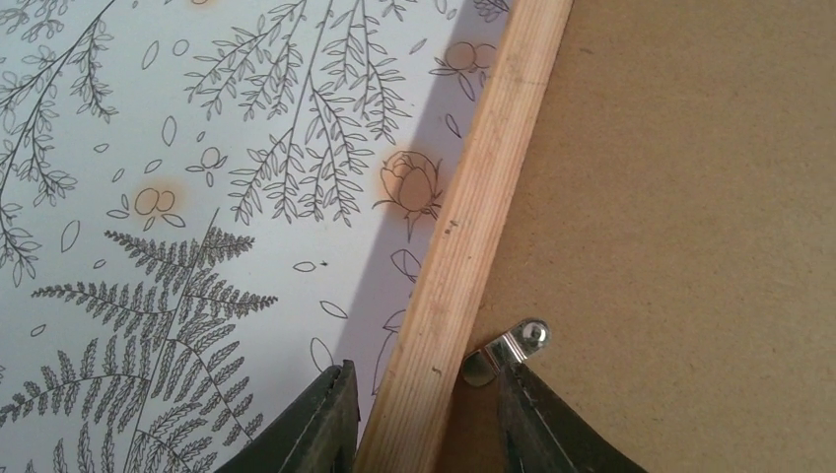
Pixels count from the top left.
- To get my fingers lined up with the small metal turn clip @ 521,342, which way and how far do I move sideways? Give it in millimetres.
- 24 millimetres right
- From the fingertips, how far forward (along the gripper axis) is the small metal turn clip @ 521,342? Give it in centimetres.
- 1.5 centimetres
